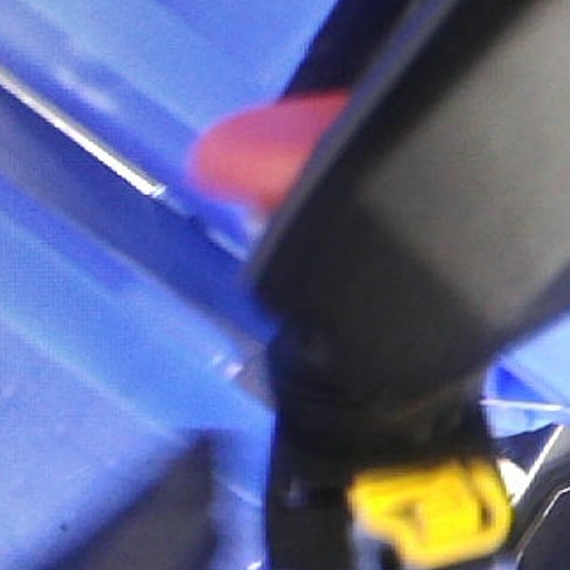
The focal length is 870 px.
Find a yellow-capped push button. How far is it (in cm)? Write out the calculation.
Location: (445, 512)
Edge pixels: (362, 524), (508, 507)
Apparent span = sqrt((508 - 362)^2 + (524 - 507)^2) = 147 px
True span ≈ 2.0 cm
Depth = focal length * true span / apparent span = 870 * 2.0 / 147 = 11.8 cm
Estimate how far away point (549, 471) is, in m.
0.315
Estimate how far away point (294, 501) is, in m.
0.121
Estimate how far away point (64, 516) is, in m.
0.289
